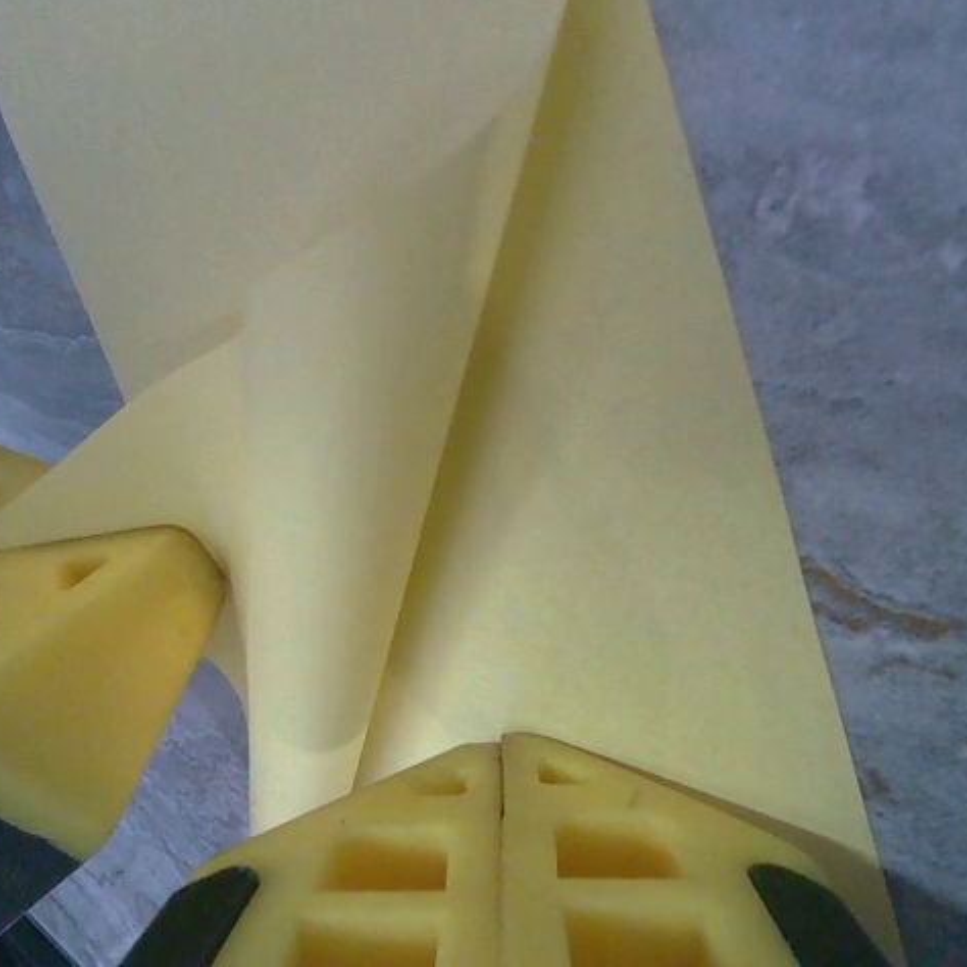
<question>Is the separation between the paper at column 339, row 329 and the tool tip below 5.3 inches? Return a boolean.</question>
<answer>True</answer>
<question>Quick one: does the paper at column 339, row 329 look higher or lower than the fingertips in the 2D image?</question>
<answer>Higher</answer>
